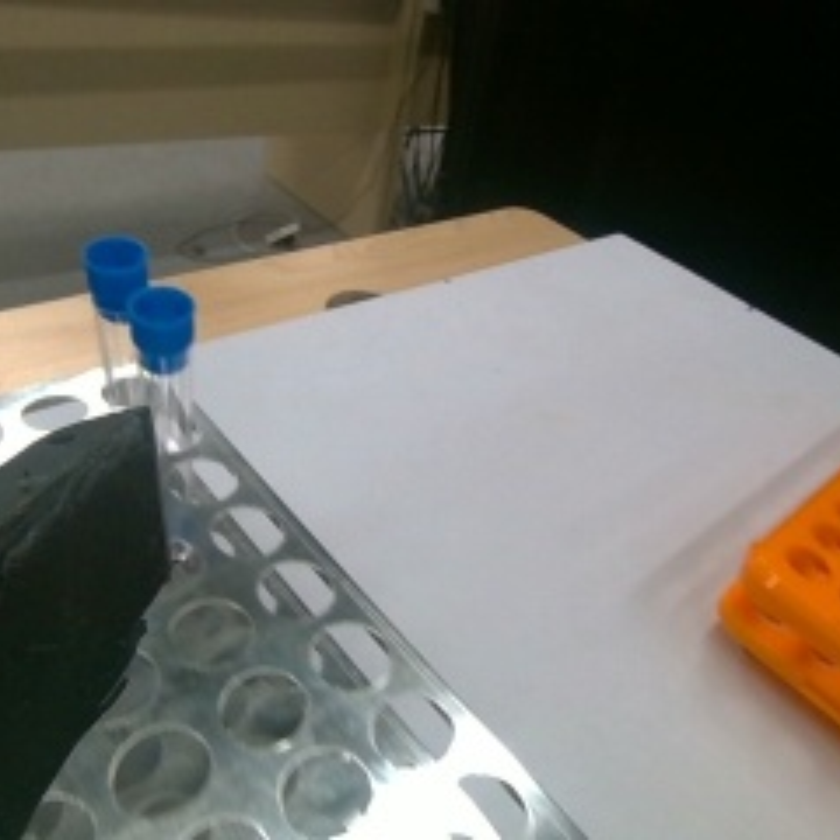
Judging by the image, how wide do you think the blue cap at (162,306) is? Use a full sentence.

The blue cap at (162,306) is approximately 0.6 in in width.

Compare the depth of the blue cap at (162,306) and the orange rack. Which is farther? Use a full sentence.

Checking the blue cap at (162,306) against the orange rack, the farther from the camera turns out to be the orange rack.

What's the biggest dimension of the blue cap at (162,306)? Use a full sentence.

Judging from the image, the blue cap at (162,306) is about 0.8 in long.

